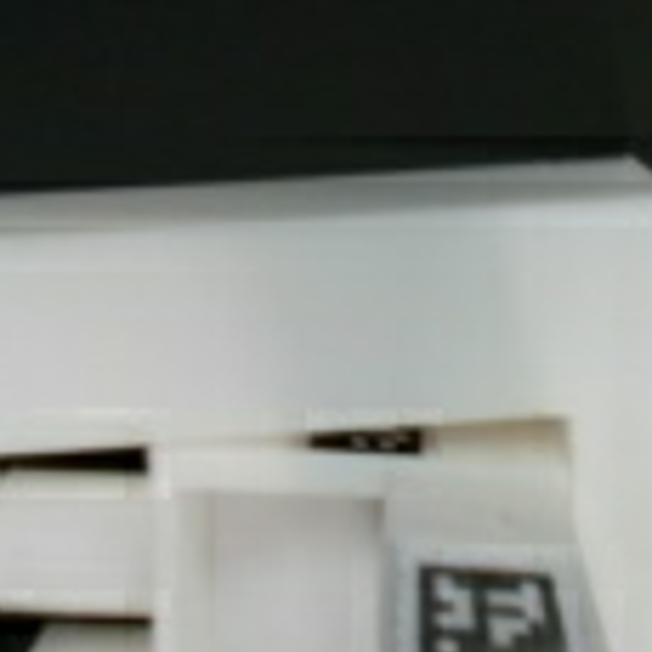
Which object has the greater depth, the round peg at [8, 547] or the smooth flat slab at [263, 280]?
The round peg is more distant.

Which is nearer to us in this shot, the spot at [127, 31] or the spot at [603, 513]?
The spot at [603, 513] is nearer.

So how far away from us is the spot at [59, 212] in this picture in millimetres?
I'd say 165 mm.

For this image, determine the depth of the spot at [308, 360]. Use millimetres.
Estimated at 152 mm.

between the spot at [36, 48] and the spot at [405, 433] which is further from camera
The spot at [36, 48], by depth.

